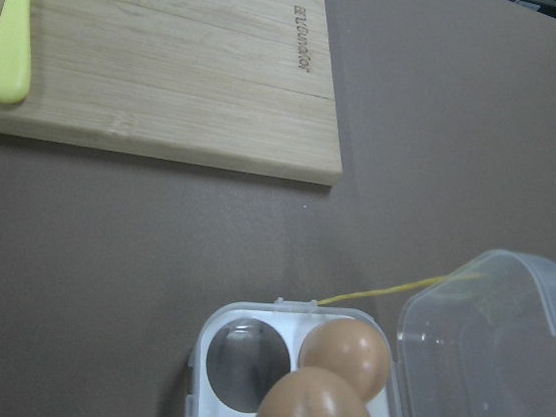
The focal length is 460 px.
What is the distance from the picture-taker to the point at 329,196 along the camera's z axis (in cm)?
32.0

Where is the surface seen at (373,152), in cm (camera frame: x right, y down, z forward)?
(7.3, -4.3, 35.4)

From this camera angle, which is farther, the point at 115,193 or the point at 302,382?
the point at 115,193

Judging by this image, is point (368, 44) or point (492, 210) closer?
point (492, 210)

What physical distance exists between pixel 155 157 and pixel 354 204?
5.43 inches

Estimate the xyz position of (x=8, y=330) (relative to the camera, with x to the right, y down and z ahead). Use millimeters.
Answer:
(-127, 58, 220)

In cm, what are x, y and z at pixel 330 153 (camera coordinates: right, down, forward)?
(3.6, -3.8, 31.7)

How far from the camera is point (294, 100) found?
32.8cm

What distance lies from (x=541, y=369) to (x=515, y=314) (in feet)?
0.079

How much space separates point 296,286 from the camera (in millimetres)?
281

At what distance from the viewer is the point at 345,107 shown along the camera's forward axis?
0.366 metres

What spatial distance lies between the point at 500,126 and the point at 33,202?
38.5cm

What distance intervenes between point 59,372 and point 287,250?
139 mm

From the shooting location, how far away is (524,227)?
1.221ft

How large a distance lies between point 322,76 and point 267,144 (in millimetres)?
85

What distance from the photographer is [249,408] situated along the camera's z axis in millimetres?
237

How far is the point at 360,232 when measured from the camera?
1.033ft

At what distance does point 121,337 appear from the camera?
0.235 metres

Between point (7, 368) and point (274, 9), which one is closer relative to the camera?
point (7, 368)

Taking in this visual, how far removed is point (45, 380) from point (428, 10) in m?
0.463

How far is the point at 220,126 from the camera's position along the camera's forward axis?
0.295m

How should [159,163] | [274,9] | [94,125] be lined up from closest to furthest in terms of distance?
[94,125]
[159,163]
[274,9]

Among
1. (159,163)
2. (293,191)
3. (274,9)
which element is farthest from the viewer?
(274,9)
